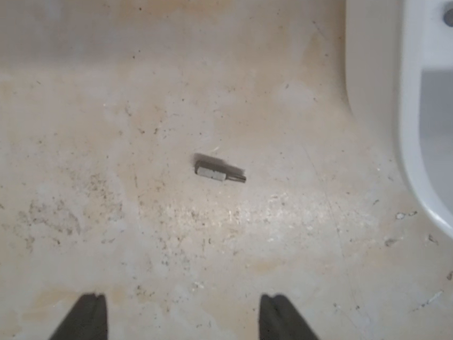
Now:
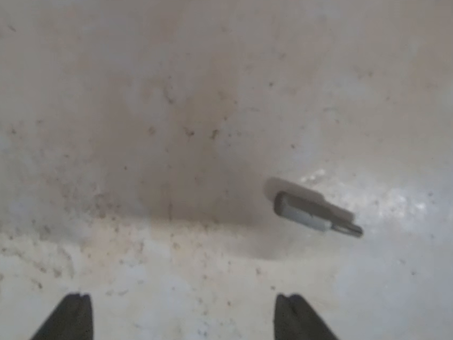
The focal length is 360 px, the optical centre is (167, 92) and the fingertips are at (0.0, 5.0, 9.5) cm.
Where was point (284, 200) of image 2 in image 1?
[200, 165]
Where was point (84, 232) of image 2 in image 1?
[85, 201]
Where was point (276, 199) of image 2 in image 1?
[196, 166]
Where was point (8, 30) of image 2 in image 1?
[36, 83]
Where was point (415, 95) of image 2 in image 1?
[260, 98]
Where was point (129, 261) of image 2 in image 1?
[113, 217]
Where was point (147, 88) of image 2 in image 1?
[116, 108]
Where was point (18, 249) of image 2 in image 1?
[44, 218]
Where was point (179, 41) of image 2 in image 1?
[131, 81]
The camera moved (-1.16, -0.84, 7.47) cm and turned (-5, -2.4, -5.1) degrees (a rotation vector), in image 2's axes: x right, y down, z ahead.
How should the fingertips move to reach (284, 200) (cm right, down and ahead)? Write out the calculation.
Same point in image 1: (200, 165)
Lens distortion: small
Without the rotation = (200, 165) rotated by (5, 2.4, 5.1) degrees = (210, 136)
Shift in x = 210 − 284 = -74 px
Pixels from centre = 210 − 167 = 43 px
Depth = (focal length × move right − pixels from centre × move ahead) / shift = (360 × (-1.16) − 43 × 7.47) / (-74) = (-417.6 − 321.21) / (-74) = -738.81 / (-74) = 10.0 cm
Right of the camera ≈ 3.3 cm
Down from the camera ≈ 2.8 cm
From the fingertips = (right, down, depth) − fingertips = (3.3, 2.8, 10.0) − (0.0, 5.0, 9.5) = (3.3, -2.2, 0.5) cm
Between the fingers? maybe
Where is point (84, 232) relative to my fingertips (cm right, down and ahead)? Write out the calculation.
Same point in image 1: (85, 201)
Lens distortion: small
Without the rotation = (85, 201) rotated by (5, 2.4, 5.1) degrees = (95, 160)
Shift in y = 160 − 232 = -72 px
Pixels from centre = 160 − 92 = 68 px
Depth = (focal length × move down − pixels from centre × move ahead) / shift = (360 × (-0.84) − 68 × 7.47) / (-72) = (-302.4 − 507.96) / (-72) = -810.36 / (-72) = 11.3 cm
Right of the camera ≈ -2.6 cm
Down from the camera ≈ 4.1 cm
From the fingertips = (right, down, depth) − fingertips = (-2.6, 4.1, 11.3) − (0.0, 5.0, 9.5) = (-2.6, -0.9, 1.8) cm
Between the fingers? no
